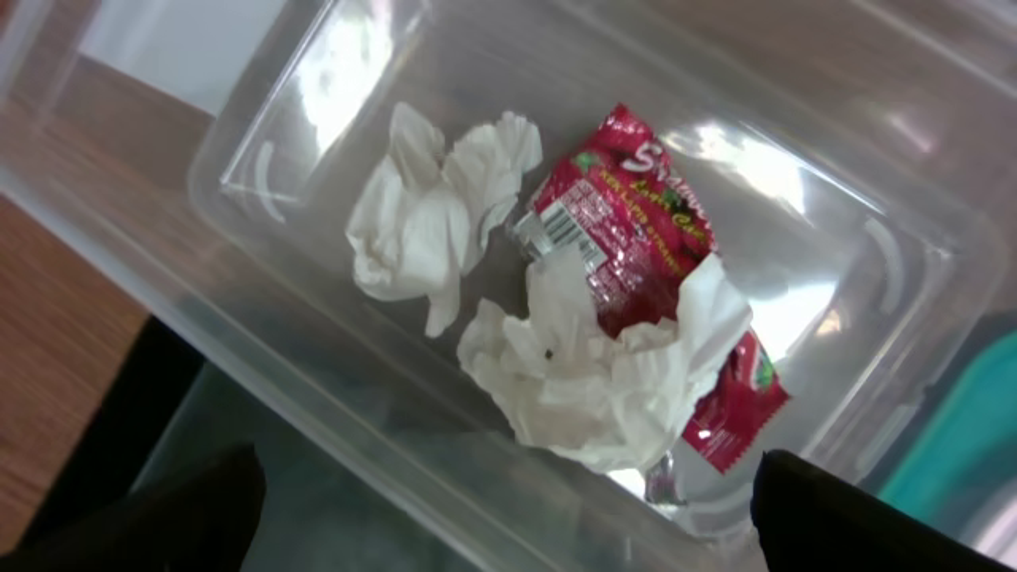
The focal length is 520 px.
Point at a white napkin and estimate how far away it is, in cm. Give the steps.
Pixel: (595, 394)
Endpoints: (512, 424), (720, 266)
Span in pixels = √((720 − 512)² + (424 − 266)²) = 261 px
Actual span ≈ 9.2 cm
Depth = focal length × actual span / span in pixels = 520 × 9.2 / 261 = 18.3 cm
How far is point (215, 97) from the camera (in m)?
0.22
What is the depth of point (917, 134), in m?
0.21
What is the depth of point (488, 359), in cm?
19.4
